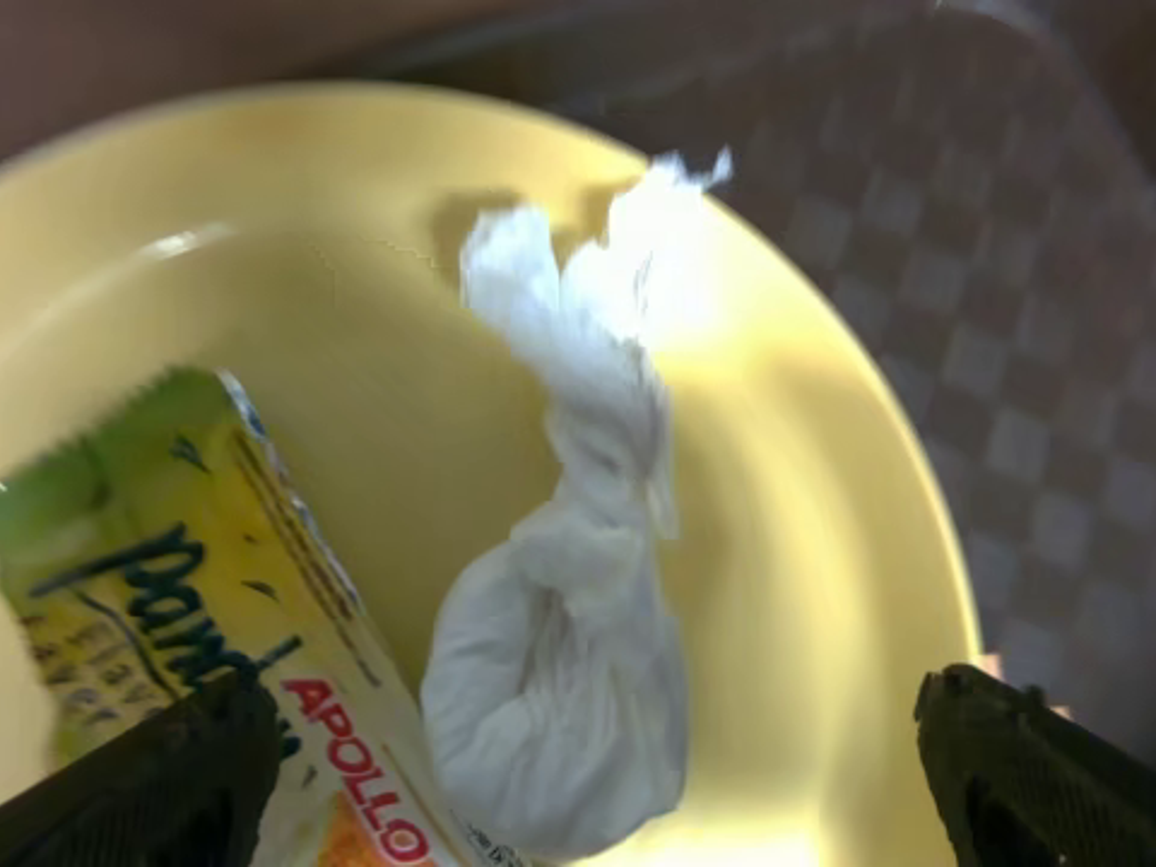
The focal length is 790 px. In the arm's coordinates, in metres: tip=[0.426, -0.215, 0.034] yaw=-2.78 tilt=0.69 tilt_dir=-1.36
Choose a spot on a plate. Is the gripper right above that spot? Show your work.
Plate: pixel (227, 232)
Spot straight below the gripper: (577, 702)
Offset right in the picture ≈ -0.056 m
Offset up in the picture ≈ 0.072 m
Picture right, in the arm's axes = (cos(yaw), sin(yaw)) = (cos(-2.78), sin(-2.78)) = (-0.935, -0.354)
Picture up, in the arm's axes = (-sin(yaw), cos(yaw)) = (0.354, -0.935)
Move = offset right · picture right + offset up · picture up = -0.056 · (-0.935, -0.354) + 0.072 · (0.354, -0.935) = (0.078, -0.047) m
Target = tip + move = (0.426, -0.215) + (0.078, -0.047) = (0.504, -0.262) m
Distance to move = √(0.078² + (-0.047)²) = 0.091 m
Lined up (within 0.02 m)? 0.091 ≥ 0.02, so no
